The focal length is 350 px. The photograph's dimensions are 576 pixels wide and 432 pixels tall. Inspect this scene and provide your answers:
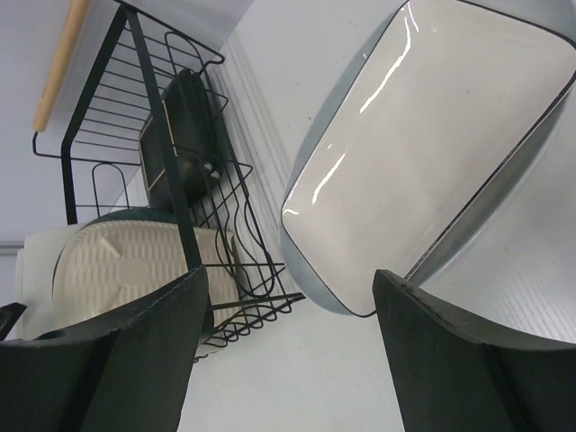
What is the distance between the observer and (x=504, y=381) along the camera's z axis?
6.0 centimetres

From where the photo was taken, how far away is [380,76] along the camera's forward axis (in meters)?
0.311

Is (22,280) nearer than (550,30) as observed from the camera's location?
No

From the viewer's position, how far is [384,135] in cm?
31.0

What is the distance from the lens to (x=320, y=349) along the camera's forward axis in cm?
38.8

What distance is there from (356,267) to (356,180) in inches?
3.21

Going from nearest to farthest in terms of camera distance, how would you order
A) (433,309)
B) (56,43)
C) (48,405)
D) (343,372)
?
(48,405), (433,309), (343,372), (56,43)

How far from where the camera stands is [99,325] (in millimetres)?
81

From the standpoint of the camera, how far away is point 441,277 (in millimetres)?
291

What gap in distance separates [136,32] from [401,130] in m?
0.328

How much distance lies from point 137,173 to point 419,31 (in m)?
0.617

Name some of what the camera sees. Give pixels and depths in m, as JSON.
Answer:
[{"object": "white square plate", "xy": [423, 135], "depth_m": 0.284}]

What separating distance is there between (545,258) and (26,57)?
653 millimetres

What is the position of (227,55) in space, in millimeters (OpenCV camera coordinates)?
(-93, -233, 501)

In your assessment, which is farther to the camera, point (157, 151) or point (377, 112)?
point (157, 151)

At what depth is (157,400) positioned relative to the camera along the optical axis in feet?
0.307

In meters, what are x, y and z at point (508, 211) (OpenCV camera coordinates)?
(0.159, -0.005, 0.256)

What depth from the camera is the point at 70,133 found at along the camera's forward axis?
1.821 feet
